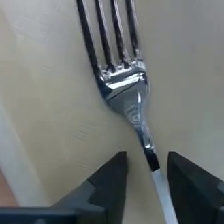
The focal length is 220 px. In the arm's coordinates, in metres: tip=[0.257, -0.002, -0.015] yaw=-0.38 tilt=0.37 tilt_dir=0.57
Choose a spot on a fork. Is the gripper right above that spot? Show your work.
Fork: pixel (121, 75)
Spot straight below the gripper: (149, 163)
Offset right in the picture ≈ -0.016 m
Offset up in the picture ≈ 0.040 m
Picture right, in the arm's axes = (cos(yaw), sin(yaw)) = (cos(-0.38), sin(-0.38)) = (0.929, -0.371)
Picture up, in the arm's axes = (-sin(yaw), cos(yaw)) = (0.371, 0.929)
Move = offset right × picture right + offset up × picture up = -0.016 × (0.929, -0.371) + 0.040 × (0.371, 0.929) = (0.000, 0.043) m
Target = tip + move = (0.257, -0.002) + (0.000, 0.043) = (0.257, 0.041) m
Distance to move = √(0.000² + 0.043²) = 0.043 m
Lined up (within 0.02 m)? 0.043 ≥ 0.02, so no
